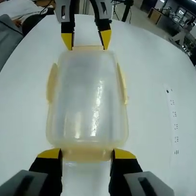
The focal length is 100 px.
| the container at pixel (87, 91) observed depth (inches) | 8.3 |
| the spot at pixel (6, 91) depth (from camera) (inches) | 7.8 |
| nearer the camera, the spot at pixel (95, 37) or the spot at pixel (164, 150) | spot at pixel (164, 150) |
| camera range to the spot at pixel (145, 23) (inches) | 102.6 |
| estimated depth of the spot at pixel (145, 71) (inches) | 12.7 |
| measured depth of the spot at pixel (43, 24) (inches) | 14.4 |
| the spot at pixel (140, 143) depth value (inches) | 8.6 |
